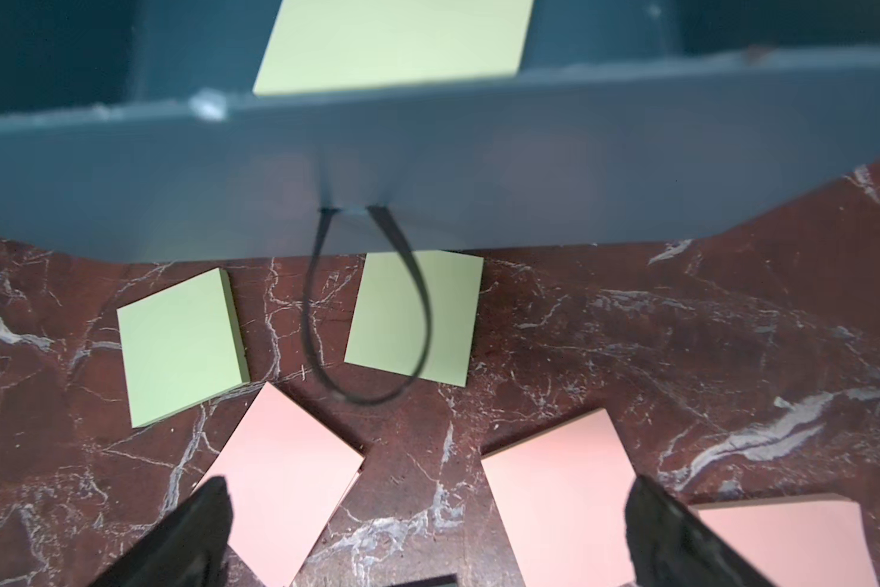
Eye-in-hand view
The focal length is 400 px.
How far does the hand have to reach forward to get level with the green sticky note at (183,350)? Round it. Answer in a sentence.
Counting only the direction the gripper points, the green sticky note at (183,350) is ahead of the jaw tips by 15 centimeters.
Tell me which way, left or right, the TCP should go for the pink note at (560,479). Answer in a sentence.
Horizontally, the pink note at (560,479) is offset from the gripper to the right.
Is the gripper going to be short of the pink note at (560,479) even after moving 6 centimeters in the direction it points? (yes/no)
Yes
how far left or right do the fingers have to go to be in line with the green sticky note at (183,350)
Round it. Answer in a sentence.
I need to move sideways to line up with the green sticky note at (183,350), and the move is 16 centimeters to the left.
